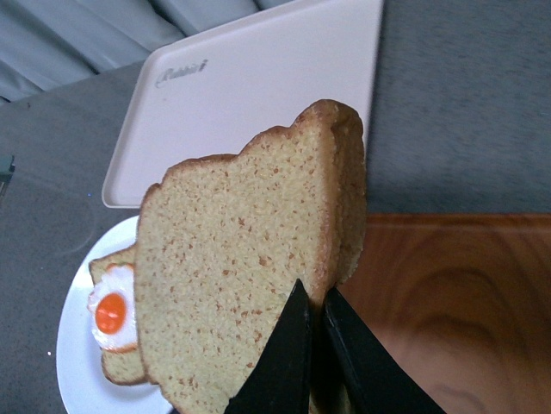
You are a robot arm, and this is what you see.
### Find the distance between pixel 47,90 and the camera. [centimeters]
about 71.6 cm

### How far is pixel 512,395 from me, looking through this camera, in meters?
about 0.197 m

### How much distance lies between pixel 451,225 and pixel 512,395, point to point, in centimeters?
about 10.7 cm

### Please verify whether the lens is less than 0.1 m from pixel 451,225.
no

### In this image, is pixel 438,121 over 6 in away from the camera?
yes

